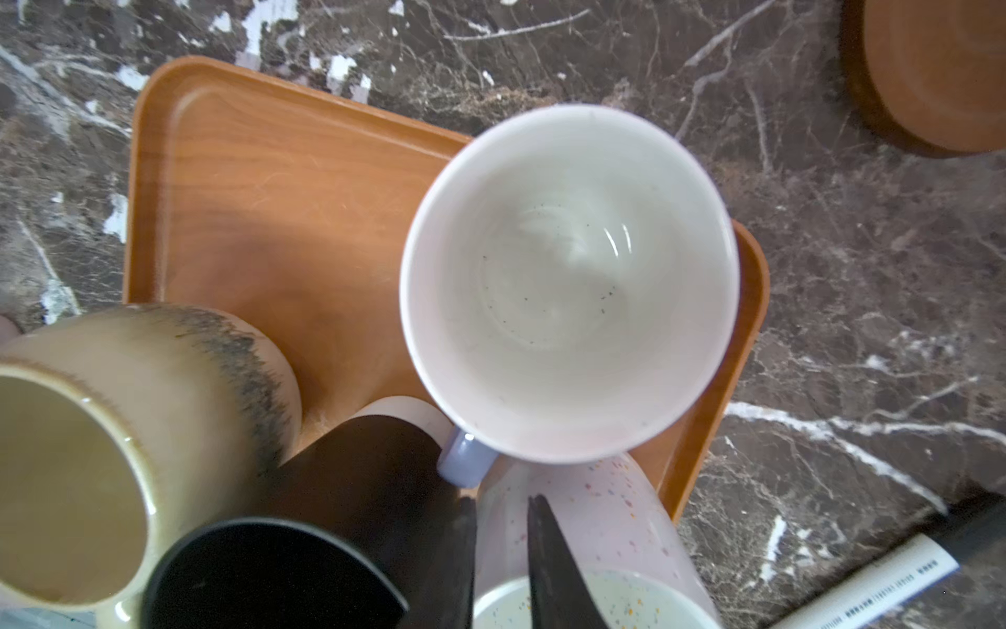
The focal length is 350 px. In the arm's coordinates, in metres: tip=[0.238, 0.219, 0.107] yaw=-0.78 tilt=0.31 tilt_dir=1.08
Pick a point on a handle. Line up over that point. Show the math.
Handle: pixel (466, 457)
Going straight down, the gripper lands at: (502, 467)
Offset right in the picture ≈ -0.012 m
Offset up in the picture ≈ 0.002 m
Picture right, in the arm's axes = (cos(yaw), sin(yaw)) = (cos(-0.78), sin(-0.78)) = (0.711, -0.703)
Picture up, in the arm's axes = (-sin(yaw), cos(yaw)) = (0.703, 0.711)
Move = offset right × picture right + offset up × picture up = -0.012 × (0.711, -0.703) + 0.002 × (0.703, 0.711) = (-0.007, 0.010) m
Goal = tip + move = (0.238, 0.219) + (-0.007, 0.010) = (0.231, 0.229) m
Length of the move = √((-0.007)² + 0.010²) = 0.012 m
Already lined up (within 0.02 m)? 0.012 < 0.02, so yes
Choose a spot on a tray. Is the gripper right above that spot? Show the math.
Tray: pixel (281, 180)
Going straight down, the gripper lands at: (502, 467)
Offset right in the picture ≈ -0.118 m
Offset up in the picture ≈ 0.098 m
Picture right, in the arm's axes = (cos(yaw), sin(yaw)) = (cos(-0.78), sin(-0.78)) = (0.711, -0.703)
Picture up, in the arm's axes = (-sin(yaw), cos(yaw)) = (0.703, 0.711)
Move = offset right × picture right + offset up × picture up = -0.118 × (0.711, -0.703) + 0.098 × (0.703, 0.711) = (-0.015, 0.153) m
Goal = tip + move = (0.238, 0.219) + (-0.015, 0.153) = (0.223, 0.372) m
Length of the move = √((-0.015)² + 0.153²) = 0.154 m
Lined up (within 0.02 m)? 0.154 ≥ 0.02, so no
